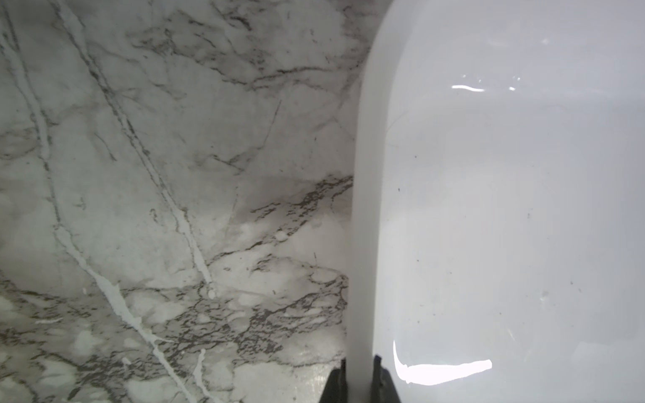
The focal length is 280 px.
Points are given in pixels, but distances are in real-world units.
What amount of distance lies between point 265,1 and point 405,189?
0.101 m

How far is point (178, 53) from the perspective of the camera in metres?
0.139

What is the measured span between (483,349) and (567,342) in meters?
0.047

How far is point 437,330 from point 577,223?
0.087 metres

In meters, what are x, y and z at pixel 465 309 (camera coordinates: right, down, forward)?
(0.076, 0.053, 0.137)

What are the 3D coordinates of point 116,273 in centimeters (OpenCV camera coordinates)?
(-10.2, 3.4, 15.2)

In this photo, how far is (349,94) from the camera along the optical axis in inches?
5.33

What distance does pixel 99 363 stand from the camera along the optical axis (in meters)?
0.159

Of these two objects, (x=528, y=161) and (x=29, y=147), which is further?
(x=29, y=147)

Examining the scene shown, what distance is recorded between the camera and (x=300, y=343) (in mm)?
151

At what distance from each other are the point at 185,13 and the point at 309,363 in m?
0.169

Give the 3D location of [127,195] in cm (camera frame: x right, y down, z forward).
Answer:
(-9.3, -0.2, 14.7)

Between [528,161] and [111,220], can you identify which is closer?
[528,161]

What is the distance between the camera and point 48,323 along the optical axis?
157mm

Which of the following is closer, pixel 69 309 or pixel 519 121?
pixel 519 121

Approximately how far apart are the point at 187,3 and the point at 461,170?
0.142 meters

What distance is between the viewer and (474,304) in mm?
137

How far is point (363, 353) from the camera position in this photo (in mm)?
84

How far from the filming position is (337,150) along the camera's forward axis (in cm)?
13.9

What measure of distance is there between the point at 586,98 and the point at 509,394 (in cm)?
14.9

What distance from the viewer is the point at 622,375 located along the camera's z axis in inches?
5.33
